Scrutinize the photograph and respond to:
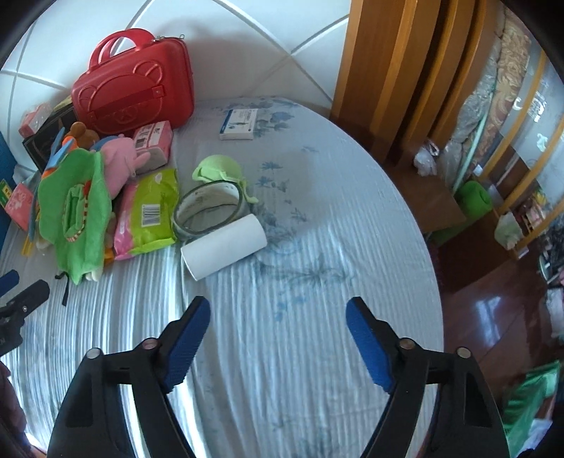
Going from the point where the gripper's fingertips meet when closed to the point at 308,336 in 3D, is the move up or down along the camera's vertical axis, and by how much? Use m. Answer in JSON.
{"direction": "down", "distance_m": 0.078}

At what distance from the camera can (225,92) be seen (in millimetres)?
555

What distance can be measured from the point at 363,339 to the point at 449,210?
0.853 meters

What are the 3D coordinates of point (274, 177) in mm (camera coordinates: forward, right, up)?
(366, -8, 109)

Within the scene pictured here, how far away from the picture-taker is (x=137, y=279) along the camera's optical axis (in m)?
0.261

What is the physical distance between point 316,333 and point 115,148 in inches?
15.97

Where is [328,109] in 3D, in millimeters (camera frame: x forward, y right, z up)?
(646, 173, 457)

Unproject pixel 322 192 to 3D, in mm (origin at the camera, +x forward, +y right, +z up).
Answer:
(353, 73, 80)

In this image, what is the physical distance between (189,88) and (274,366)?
1.883ft

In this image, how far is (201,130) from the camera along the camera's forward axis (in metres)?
0.440

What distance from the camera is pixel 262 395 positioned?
0.202 m

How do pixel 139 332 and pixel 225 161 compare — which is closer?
pixel 139 332

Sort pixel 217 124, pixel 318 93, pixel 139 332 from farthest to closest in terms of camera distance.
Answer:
pixel 318 93 → pixel 217 124 → pixel 139 332

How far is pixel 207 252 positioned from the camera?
0.247 meters

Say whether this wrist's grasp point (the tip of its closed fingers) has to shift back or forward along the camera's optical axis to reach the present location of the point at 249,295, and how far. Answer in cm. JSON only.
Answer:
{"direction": "forward", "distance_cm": 13.5}

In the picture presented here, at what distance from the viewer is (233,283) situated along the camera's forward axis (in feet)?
0.888

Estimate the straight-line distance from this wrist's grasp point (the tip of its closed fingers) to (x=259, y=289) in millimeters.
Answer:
143

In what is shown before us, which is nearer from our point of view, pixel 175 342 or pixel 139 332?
pixel 175 342

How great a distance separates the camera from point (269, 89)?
56.7 centimetres

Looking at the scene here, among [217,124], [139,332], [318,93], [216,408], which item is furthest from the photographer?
[318,93]

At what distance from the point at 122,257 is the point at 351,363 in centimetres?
34.2

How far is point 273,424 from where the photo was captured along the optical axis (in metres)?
0.183

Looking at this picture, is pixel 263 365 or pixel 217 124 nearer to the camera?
pixel 263 365

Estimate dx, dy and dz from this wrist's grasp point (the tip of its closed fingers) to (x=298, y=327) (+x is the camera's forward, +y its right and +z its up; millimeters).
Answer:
(116, 23, -67)

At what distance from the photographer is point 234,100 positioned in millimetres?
522

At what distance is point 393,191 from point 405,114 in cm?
47.6

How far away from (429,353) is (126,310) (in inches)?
12.89
